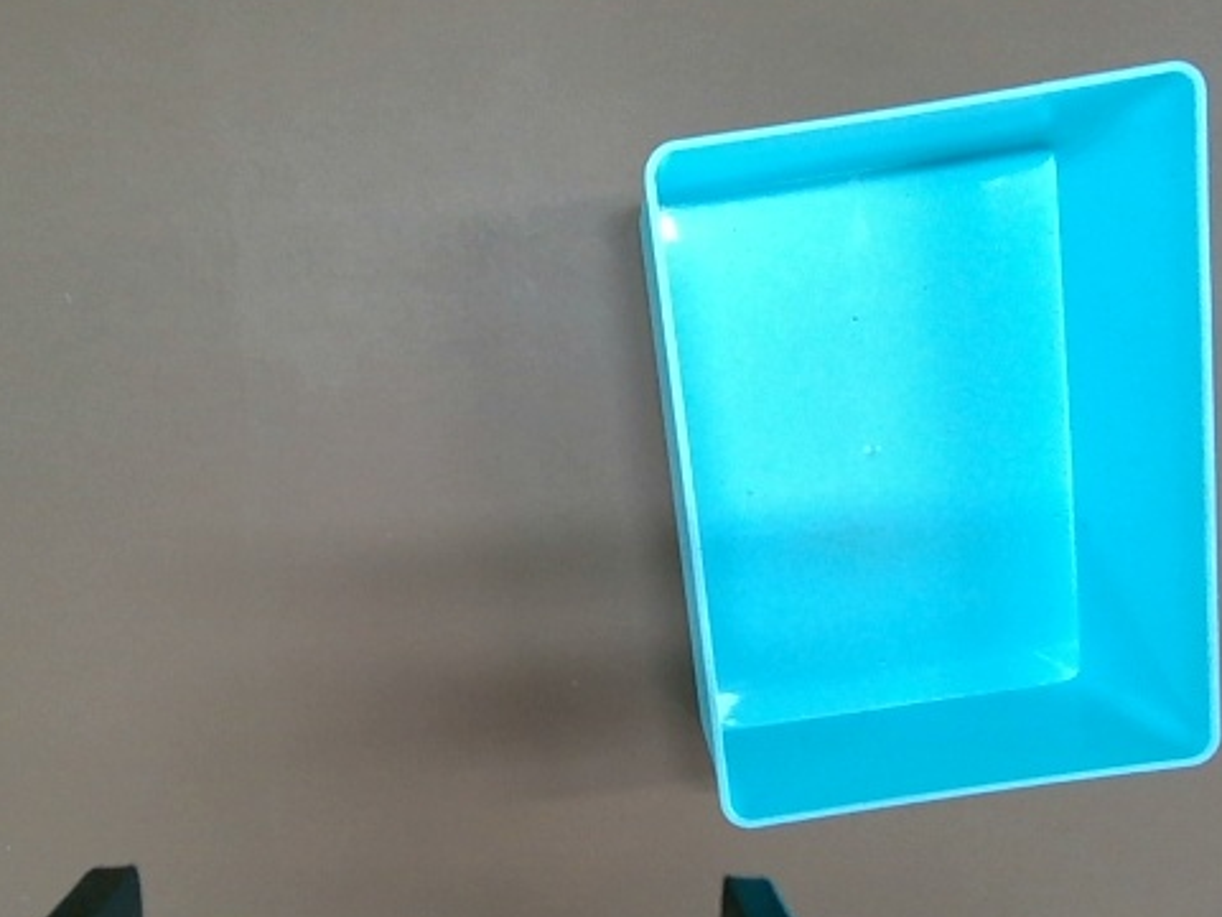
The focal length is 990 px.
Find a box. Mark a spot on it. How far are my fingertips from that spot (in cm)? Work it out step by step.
Where the fingertips would meet: at (440, 900), depth ≈ 16.4 cm
Box: at (1134, 436), depth ≈ 48.8 cm
Ahead = object depth - fingertip depth = 48.8 - 16.4 = 32.4 cm
Right of the fingertips ≈ 32.5 cm
Down from the fingertips ≈ -11.2 cm
Total distance = √(ahead² + right² + down²) = √(32.4² + 32.5² + (-11.2)²) = 47.2 cm
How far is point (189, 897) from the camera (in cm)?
59.8
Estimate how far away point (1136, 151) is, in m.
0.45
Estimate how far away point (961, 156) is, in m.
0.51
